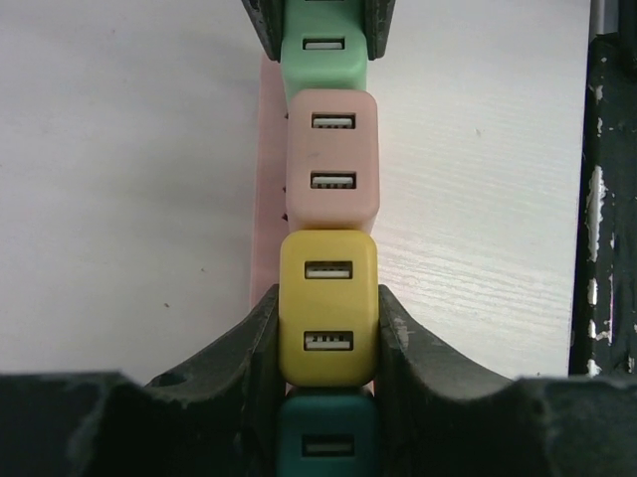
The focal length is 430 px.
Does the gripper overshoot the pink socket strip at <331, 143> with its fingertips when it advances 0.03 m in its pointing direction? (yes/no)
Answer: yes
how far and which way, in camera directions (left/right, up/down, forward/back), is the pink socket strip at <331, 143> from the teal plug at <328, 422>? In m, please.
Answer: right by 0.000 m / up by 0.070 m / forward by 0.018 m
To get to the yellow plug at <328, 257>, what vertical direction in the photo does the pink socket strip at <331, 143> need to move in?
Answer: down
